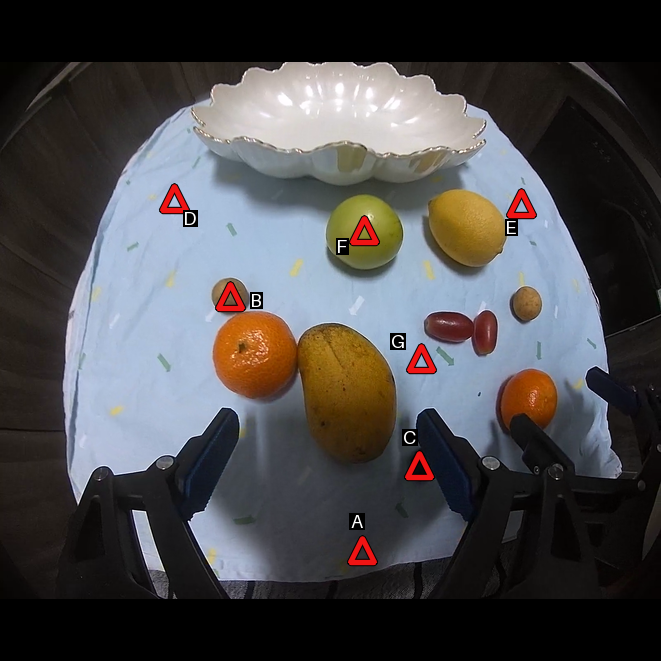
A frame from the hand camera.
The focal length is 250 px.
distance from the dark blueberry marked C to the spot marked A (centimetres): 7.3
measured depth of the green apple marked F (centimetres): 13.3
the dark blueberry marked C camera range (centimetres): 12.8
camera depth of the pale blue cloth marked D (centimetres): 18.2
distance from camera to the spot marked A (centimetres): 12.5
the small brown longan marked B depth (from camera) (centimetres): 14.6
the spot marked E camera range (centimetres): 19.1
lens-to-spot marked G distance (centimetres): 15.5
